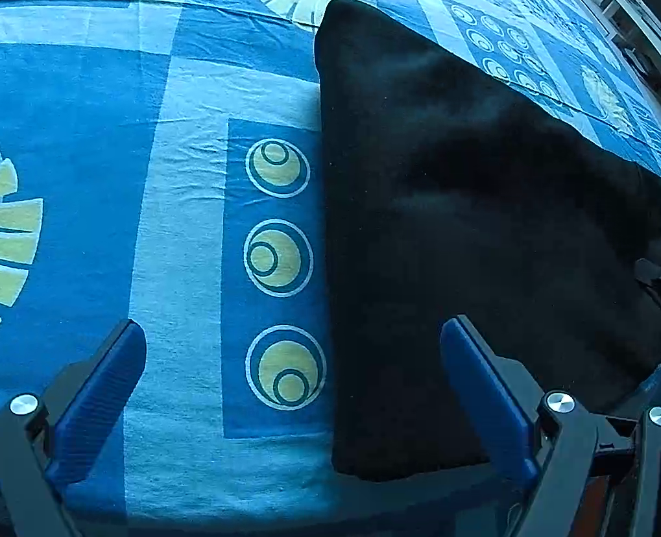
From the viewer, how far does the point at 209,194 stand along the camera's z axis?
180mm

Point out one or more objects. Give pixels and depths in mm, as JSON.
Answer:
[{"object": "blue bedspread", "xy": [48, 105], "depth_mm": 160}]

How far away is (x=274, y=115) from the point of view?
21.1 centimetres

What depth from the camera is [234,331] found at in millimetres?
162

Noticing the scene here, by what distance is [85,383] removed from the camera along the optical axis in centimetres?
8.0

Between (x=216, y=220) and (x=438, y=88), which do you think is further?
(x=438, y=88)

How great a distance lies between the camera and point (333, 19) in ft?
0.752

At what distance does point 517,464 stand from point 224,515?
11.4 cm

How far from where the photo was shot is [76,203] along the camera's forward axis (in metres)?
0.152

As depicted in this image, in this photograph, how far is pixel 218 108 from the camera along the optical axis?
0.653ft

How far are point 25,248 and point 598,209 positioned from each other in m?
0.356

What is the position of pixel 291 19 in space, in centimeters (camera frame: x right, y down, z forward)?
(-2.6, -18.1, 25.1)

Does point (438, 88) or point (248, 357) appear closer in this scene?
point (248, 357)

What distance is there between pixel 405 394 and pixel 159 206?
13.5cm

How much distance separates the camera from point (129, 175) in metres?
0.167

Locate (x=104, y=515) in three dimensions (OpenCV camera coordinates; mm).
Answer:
(-83, 101, 116)

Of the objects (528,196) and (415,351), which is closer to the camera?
(415,351)

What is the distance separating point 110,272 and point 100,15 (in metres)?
0.182
